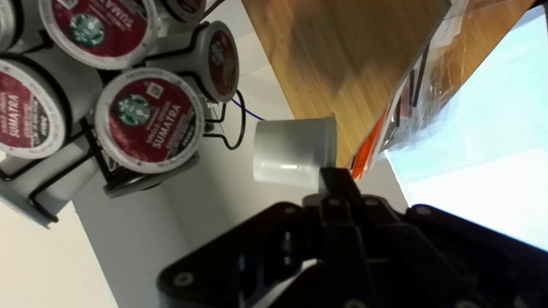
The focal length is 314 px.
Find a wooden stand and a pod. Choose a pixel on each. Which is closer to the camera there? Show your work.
Wooden stand: at (325, 98), depth: about 29.1 cm
Pod: at (289, 151), depth: about 17.8 cm
Compare the depths: 17.8 < 29.1
Closer: pod
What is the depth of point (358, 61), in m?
0.245
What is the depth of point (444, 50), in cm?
32.0
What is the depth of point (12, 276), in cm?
46.4
